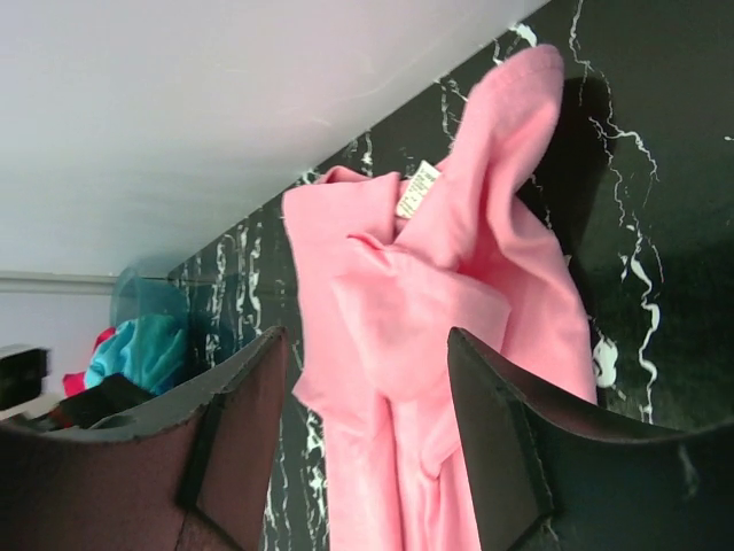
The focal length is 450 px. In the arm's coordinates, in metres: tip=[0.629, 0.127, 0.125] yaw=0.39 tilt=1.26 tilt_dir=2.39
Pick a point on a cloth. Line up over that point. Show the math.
Cloth: at (385, 281)
Going straight down, the gripper lands at: (537, 343)
Offset right in the picture ≈ -0.090 m
Offset up in the picture ≈ 0.041 m
Picture right, in the arm's axes = (cos(yaw), sin(yaw)) = (cos(0.39), sin(0.39)) = (0.925, 0.380)
Picture up, in the arm's axes = (-sin(yaw), cos(yaw)) = (-0.380, 0.925)
Move = offset right × picture right + offset up × picture up = -0.090 × (0.925, 0.380) + 0.041 × (-0.380, 0.925) = (-0.099, 0.004) m
New position = tip + move = (0.629, 0.127) + (-0.099, 0.004) = (0.530, 0.131) m
Length of the move = √((-0.099)² + 0.004²) = 0.099 m
Lined up before moving (within 0.02 m)? 0.099 ≥ 0.02, so no
